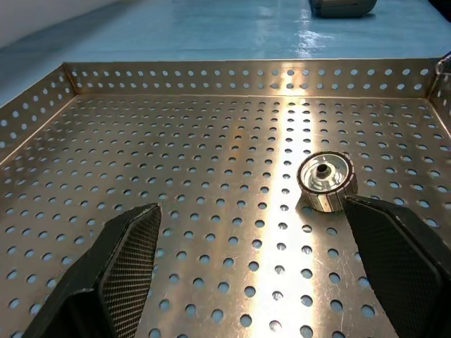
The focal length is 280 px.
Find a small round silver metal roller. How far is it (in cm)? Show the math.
Location: (326, 174)
Opposite edges: (320, 152), (335, 211)
Size in pixels = sqrt((335 - 320)^2 + (211 - 152)^2) = 61 px
True size: about 4.1 cm
Distance = focal length * true size / size in pixels = 280 * 4.1 / 61 = 18.8 cm
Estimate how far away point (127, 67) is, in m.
0.325
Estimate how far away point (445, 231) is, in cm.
17.6
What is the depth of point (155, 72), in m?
0.320
